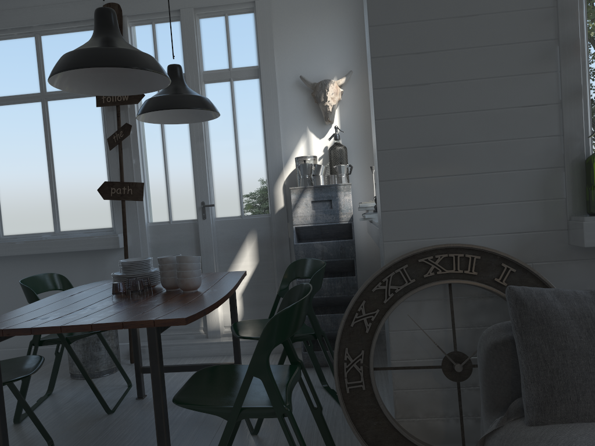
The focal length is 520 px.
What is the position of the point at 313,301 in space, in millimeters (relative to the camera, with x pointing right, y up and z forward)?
(135, -582, 4361)

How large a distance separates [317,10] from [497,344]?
3777 mm

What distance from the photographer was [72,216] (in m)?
5.18

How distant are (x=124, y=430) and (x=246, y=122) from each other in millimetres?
2922

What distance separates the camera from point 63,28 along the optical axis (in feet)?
16.6

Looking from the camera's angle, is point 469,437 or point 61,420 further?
point 61,420

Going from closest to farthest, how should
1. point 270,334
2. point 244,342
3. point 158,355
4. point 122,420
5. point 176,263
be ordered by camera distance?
point 270,334 → point 158,355 → point 176,263 → point 122,420 → point 244,342

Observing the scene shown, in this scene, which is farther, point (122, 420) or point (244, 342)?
point (244, 342)

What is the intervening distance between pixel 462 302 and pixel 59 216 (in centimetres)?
421

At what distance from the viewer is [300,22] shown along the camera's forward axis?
4804 millimetres

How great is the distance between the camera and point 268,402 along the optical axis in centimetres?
214

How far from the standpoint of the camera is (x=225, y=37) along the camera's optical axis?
4.93 metres

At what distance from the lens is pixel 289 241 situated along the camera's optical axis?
4.94 m

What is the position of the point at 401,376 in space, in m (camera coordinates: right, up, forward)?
(0.51, -0.71, 2.55)

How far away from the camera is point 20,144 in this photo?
519 cm

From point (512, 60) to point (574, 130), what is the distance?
44 cm

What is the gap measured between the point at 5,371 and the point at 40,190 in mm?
2793

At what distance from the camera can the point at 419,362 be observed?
8.33 feet

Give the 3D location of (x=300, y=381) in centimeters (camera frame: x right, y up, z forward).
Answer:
(2, -76, 264)

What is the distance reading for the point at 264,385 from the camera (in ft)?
6.66

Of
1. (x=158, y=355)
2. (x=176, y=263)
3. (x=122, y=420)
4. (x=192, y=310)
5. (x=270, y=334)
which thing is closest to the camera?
(x=270, y=334)

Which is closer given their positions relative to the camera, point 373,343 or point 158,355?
point 158,355

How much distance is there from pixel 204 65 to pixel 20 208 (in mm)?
2367
